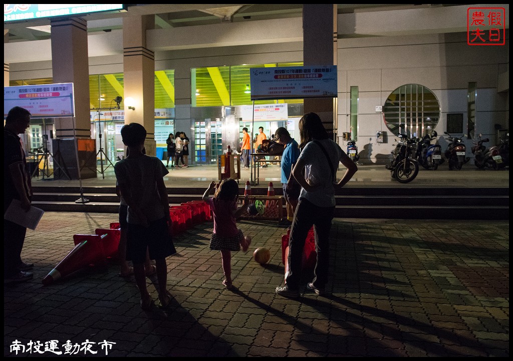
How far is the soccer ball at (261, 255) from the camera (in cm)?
483.6
